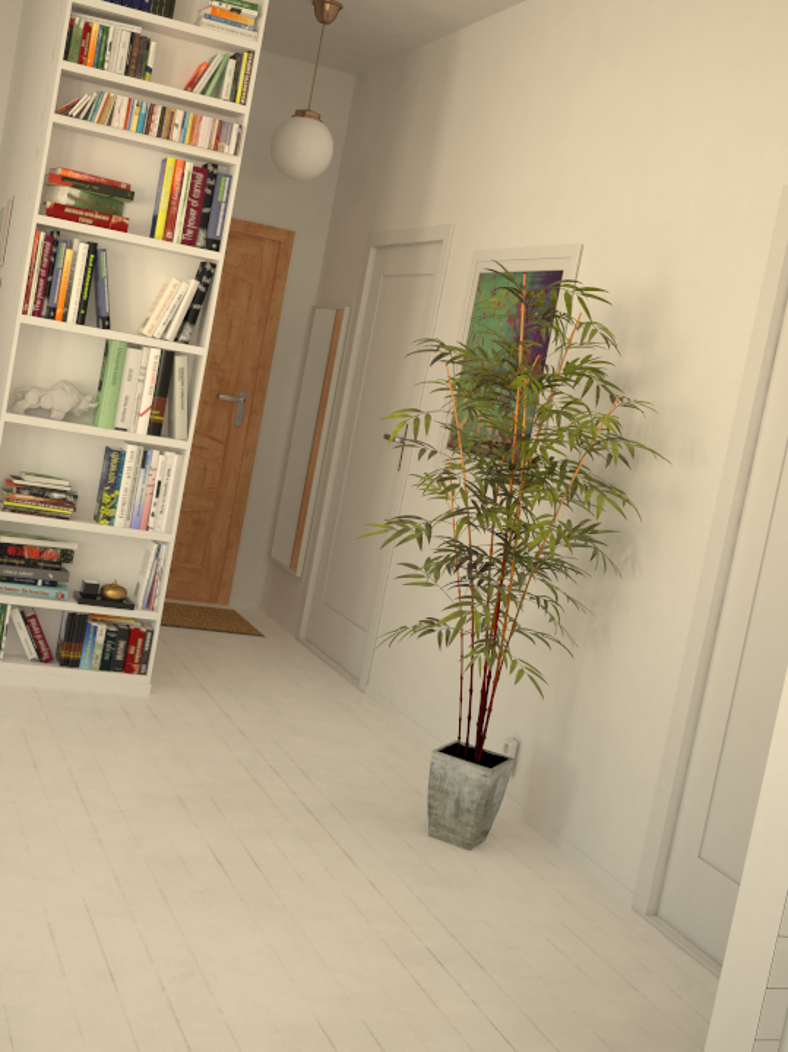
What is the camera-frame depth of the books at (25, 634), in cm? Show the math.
Edge pixels: (13, 606), (36, 662)
Actual size across the view ≈ 22.7 cm
Size in pixels = √((36 − 13)² + (662 − 606)²) = 61 px
Focal length ≈ 1300 px
Depth = focal length × actual size / size in pixels = 1300 × 22.7 / 61 = 483.8 cm
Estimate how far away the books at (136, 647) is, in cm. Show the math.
Edge pixels: (139, 627), (129, 673)
Actual size across the view ≈ 18.5 cm
Size in pixels = √((139 − 129)² + (673 − 627)²) = 47 px
Depth = focal length × actual size / size in pixels = 1300 × 18.5 / 47 = 511.7 cm
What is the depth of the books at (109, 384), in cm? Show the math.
Edge pixels: (117, 341), (102, 427)
Actual size across the view ≈ 33.0 cm
Size in pixels = √((117 − 102)² + (427 − 341)²) = 87 px
Depth = focal length × actual size / size in pixels = 1300 × 33.0 / 87 = 493.1 cm
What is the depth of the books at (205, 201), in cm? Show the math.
Edge pixels: (214, 163), (199, 248)
Actual size across the view ≈ 32.1 cm
Size in pixels = √((214 − 199)² + (248 − 163)²) = 86 px
Depth = focal length × actual size / size in pixels = 1300 × 32.1 / 86 = 485.2 cm
